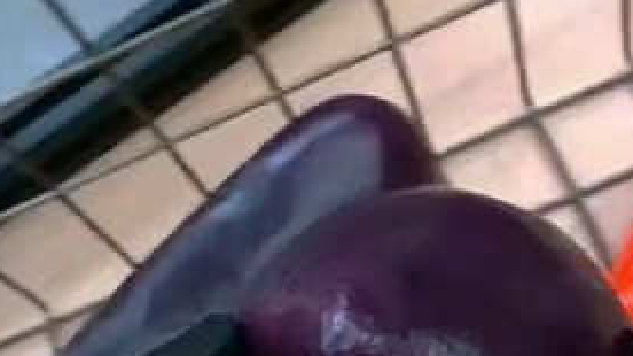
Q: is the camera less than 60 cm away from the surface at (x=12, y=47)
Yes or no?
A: yes
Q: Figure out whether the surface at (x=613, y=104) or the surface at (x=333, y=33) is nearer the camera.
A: the surface at (x=613, y=104)
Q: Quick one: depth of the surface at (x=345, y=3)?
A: about 23.0 cm
